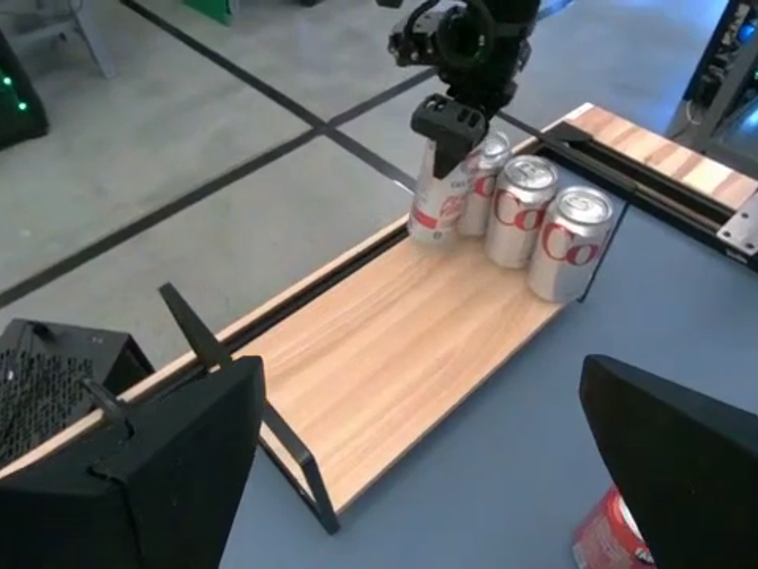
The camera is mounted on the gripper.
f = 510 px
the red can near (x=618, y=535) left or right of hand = right
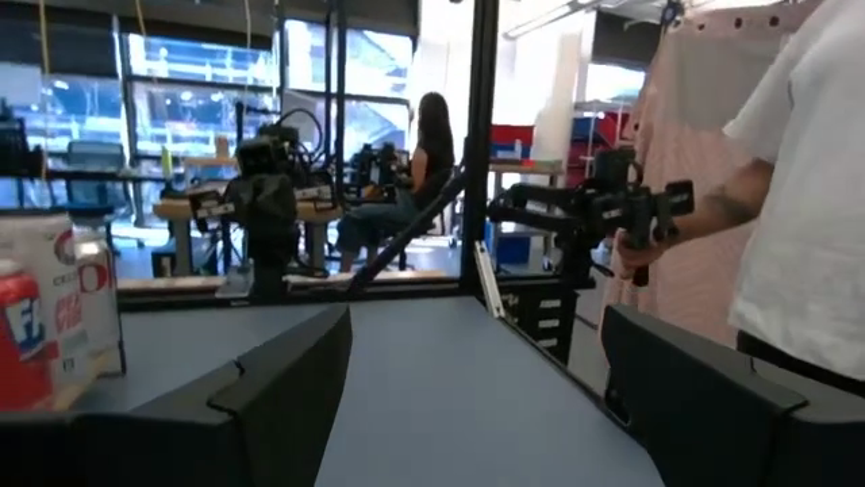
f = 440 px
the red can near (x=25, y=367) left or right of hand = left
